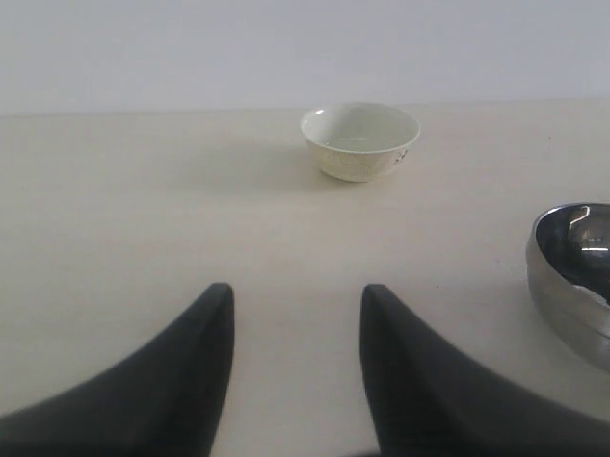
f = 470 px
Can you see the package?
no
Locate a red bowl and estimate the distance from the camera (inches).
I can't find the red bowl in this picture.
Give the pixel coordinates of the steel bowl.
(580, 277)
